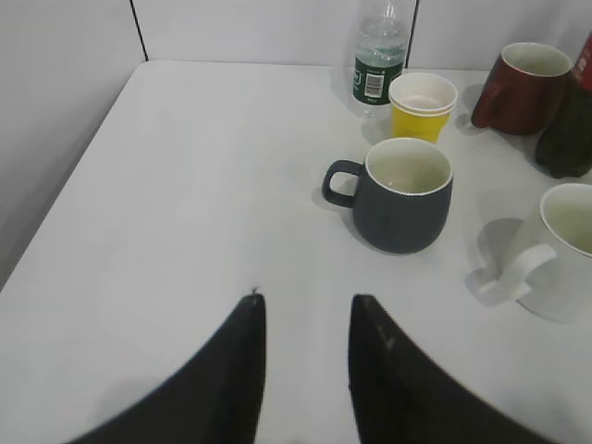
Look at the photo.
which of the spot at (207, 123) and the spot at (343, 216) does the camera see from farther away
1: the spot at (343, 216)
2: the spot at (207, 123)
2: the spot at (207, 123)
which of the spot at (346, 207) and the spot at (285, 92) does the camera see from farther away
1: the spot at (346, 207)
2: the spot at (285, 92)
2: the spot at (285, 92)
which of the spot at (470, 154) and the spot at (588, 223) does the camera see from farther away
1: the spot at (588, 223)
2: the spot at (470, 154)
2: the spot at (470, 154)
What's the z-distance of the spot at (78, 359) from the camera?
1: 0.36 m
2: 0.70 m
1: 0.36 m
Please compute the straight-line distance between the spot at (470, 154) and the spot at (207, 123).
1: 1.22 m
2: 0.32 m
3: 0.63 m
2: 0.32 m
